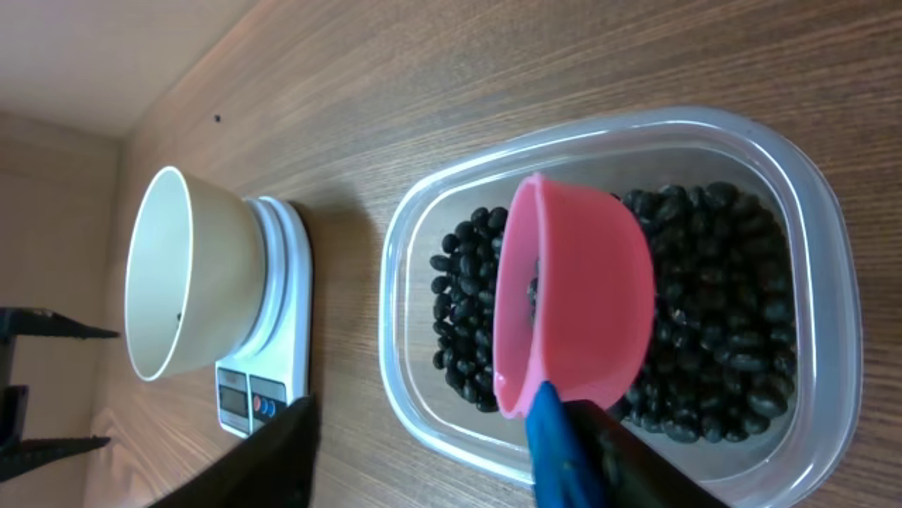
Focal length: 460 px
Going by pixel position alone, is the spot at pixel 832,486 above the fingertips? no
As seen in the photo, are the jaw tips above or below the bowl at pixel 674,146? below
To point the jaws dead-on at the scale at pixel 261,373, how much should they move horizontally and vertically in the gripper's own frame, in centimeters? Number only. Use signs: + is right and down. (-15.9, 18.2)
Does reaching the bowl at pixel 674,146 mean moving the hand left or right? right
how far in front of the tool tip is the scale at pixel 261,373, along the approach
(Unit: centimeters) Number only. 23.7
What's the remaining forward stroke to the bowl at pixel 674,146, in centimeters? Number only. 6.5
